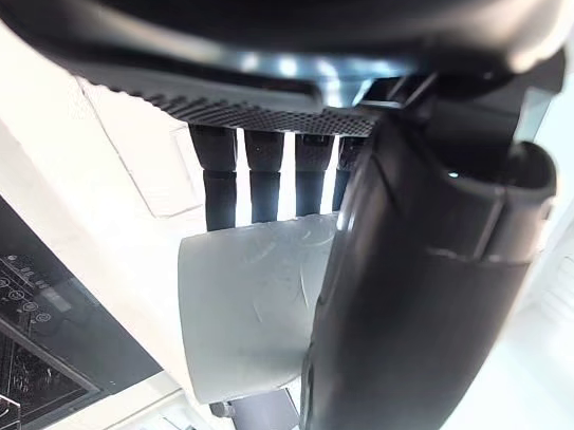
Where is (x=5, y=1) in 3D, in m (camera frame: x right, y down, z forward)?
(-0.037, -0.028, 0.045)

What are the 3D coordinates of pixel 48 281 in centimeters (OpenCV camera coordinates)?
(-32.0, 9.0, 46.9)

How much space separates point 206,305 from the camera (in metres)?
0.10

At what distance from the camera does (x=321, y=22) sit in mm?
41

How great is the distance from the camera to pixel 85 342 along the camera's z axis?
1.781ft

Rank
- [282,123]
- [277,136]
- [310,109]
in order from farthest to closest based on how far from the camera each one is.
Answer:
[277,136] → [282,123] → [310,109]

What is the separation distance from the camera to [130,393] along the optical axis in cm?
64.9

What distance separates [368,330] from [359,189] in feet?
0.08

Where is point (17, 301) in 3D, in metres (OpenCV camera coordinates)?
(-0.360, 0.117, 0.469)

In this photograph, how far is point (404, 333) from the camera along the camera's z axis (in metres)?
0.05

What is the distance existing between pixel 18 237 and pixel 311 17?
49.1 centimetres

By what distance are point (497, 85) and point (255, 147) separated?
0.10 m

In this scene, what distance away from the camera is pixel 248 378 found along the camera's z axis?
9.8 centimetres

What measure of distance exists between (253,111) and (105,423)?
2.662 ft

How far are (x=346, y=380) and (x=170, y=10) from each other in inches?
2.69

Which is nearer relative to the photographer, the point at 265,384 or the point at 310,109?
the point at 310,109

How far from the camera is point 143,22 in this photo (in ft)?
0.15

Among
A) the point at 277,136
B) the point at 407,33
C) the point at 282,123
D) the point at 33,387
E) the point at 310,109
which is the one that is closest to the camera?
the point at 407,33

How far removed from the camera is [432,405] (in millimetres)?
58

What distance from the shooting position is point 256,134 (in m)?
0.12

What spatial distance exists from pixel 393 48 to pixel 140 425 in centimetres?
89.7

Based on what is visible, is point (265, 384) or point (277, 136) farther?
point (277, 136)

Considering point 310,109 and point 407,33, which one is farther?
point 310,109
